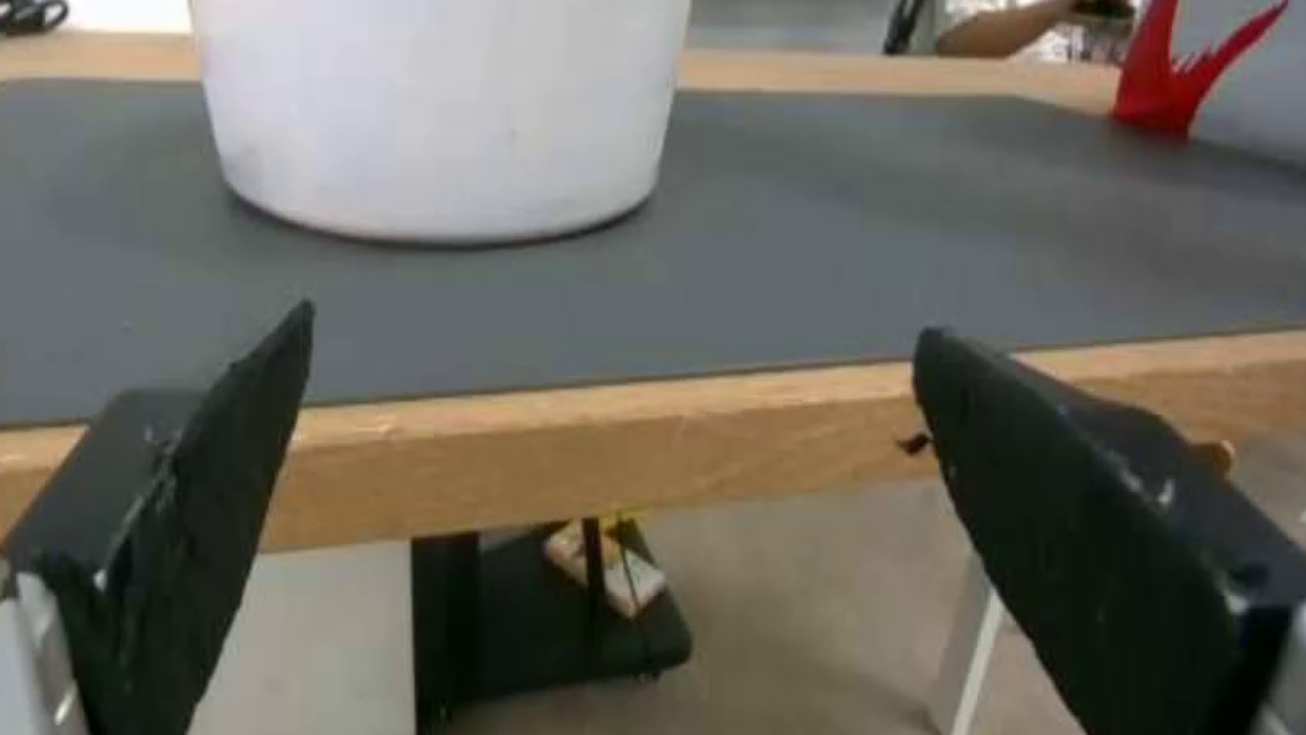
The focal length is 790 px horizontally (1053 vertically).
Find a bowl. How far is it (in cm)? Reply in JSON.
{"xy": [429, 41], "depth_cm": 25.7}
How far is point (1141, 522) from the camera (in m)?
0.080
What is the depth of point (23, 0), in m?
0.698
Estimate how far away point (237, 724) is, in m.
1.033
